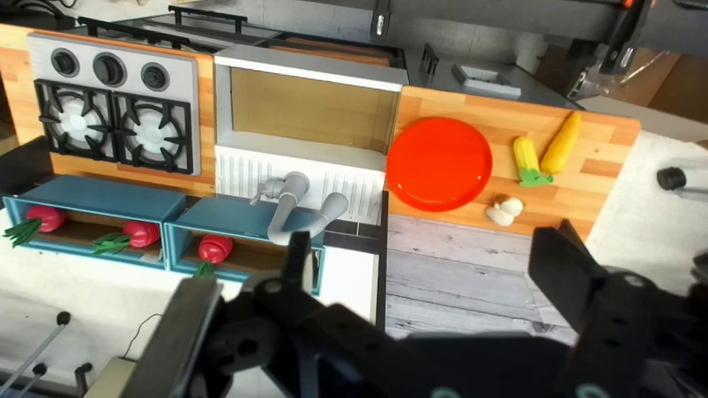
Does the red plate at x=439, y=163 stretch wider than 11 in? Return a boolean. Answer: False
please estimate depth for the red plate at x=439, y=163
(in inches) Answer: 27.9 in
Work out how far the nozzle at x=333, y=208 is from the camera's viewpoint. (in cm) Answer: 71.5 cm
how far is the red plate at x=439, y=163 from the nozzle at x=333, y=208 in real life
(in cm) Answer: 20.2 cm
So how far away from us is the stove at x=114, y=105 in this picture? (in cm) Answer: 72.8 cm
